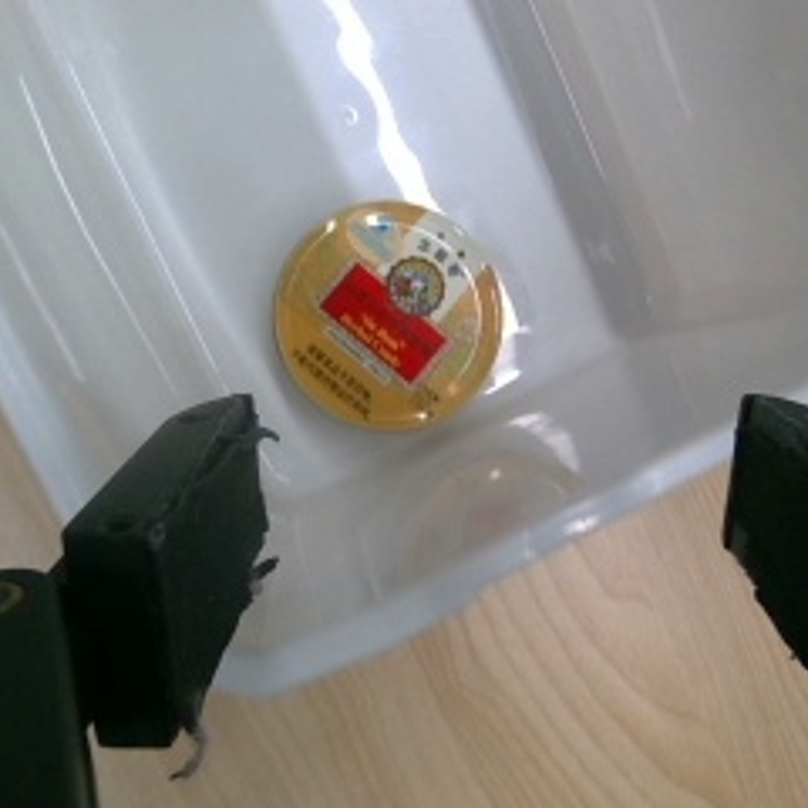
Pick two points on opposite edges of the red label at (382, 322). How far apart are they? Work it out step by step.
Physical span ≈ 3.5 cm
Opposite edges: (339, 285), (428, 362)
Span in the image = √((428 − 339)² + (362 − 285)²) = 118 px
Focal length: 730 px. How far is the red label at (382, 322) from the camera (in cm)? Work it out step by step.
Distance = focal length × physical span / span in the image = 730 × 3.5 / 118 = 21.7 cm
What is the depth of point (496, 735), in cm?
25.9
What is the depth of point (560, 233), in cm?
25.3
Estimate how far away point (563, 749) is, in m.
0.263
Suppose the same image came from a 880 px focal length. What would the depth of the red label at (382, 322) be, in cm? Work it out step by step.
Distance = focal length × physical span / span in the image = 880 × 3.5 / 118 = 26.1 cm
